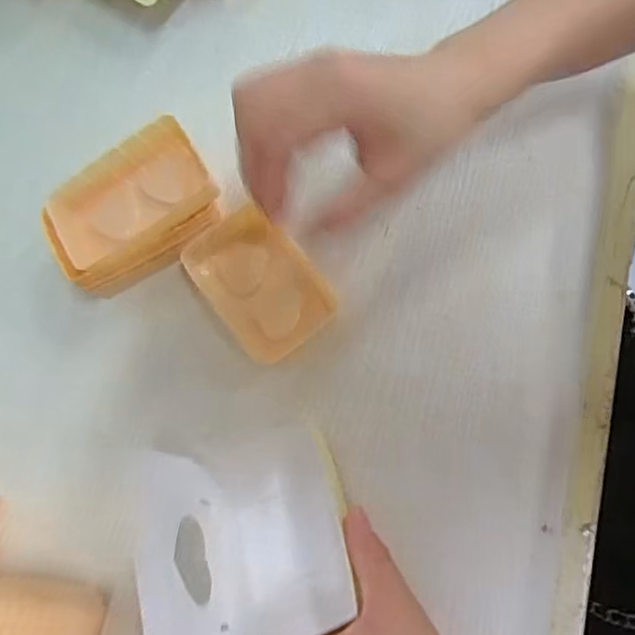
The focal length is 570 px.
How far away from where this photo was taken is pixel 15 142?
48.1 centimetres

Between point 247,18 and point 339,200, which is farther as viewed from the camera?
point 247,18

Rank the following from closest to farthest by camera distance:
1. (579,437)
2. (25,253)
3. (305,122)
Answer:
(305,122) → (579,437) → (25,253)

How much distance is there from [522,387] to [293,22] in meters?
0.342

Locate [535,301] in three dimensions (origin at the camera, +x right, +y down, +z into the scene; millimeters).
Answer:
(143, -11, 355)

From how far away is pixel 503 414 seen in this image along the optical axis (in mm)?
341

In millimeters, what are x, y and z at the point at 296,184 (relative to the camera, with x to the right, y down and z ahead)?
(-9, -62, 263)

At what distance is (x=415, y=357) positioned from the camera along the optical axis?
0.360 metres

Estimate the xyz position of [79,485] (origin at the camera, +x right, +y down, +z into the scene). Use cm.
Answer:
(-14.1, 9.9, 37.3)

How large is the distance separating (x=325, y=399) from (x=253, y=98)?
0.184 m

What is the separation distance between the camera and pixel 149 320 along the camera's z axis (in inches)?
15.98

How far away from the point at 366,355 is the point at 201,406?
108mm

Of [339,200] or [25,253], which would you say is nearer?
[339,200]

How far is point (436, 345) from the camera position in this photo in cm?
36.0

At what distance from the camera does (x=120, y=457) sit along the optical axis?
1.236ft

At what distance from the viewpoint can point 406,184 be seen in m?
0.271

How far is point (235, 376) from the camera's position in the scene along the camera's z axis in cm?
37.0

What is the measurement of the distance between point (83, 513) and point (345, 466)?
6.18 inches

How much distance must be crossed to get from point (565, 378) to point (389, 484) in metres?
0.124

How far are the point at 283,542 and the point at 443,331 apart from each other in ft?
0.507

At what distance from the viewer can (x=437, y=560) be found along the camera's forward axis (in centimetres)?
31.6

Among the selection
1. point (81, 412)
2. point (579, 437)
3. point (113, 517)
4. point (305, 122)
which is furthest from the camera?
point (81, 412)

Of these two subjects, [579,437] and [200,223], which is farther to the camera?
[200,223]
